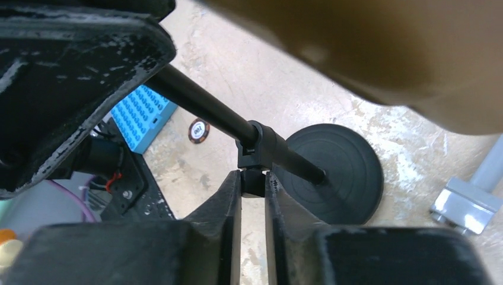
**Question:** Is the collar seen at (256,148) positioned less than 0.01 m from the arm's fingertips?
A: No
B: Yes
**Answer:** A

